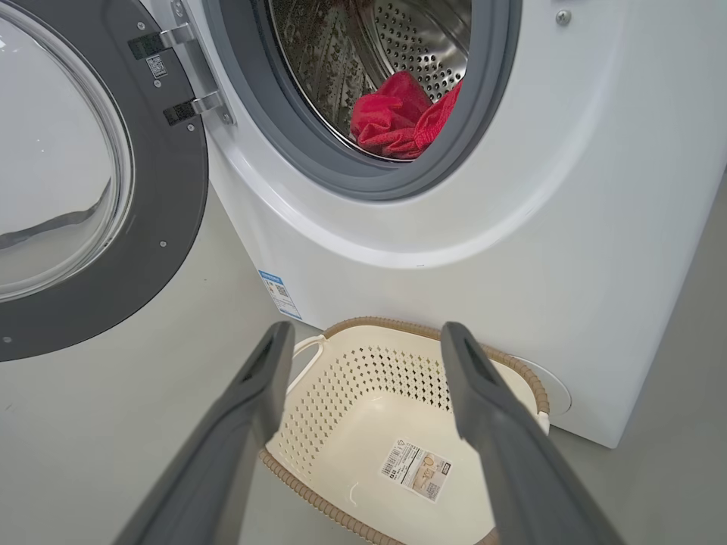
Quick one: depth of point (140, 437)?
around 24.4in

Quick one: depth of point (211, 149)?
around 21.6in

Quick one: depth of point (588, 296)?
around 12.6in

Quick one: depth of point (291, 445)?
around 18.1in

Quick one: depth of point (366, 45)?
around 28.7in

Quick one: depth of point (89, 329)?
around 18.3in

